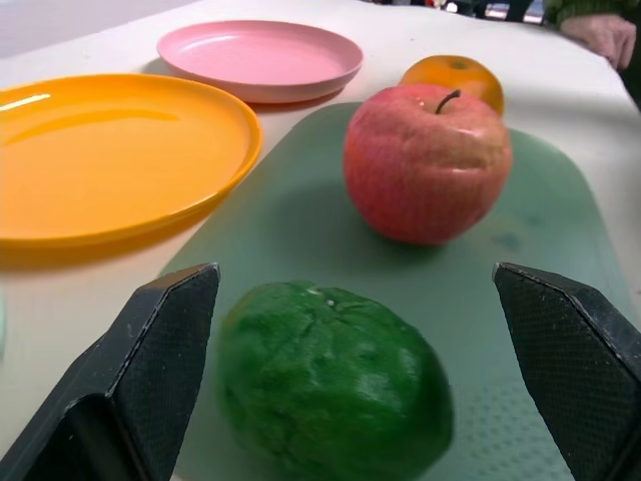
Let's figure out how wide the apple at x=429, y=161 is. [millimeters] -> about 74 millimeters
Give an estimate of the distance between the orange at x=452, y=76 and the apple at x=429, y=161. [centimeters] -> about 12.5 centimeters
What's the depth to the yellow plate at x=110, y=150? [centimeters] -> about 26.8 centimeters
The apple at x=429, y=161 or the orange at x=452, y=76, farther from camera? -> the orange
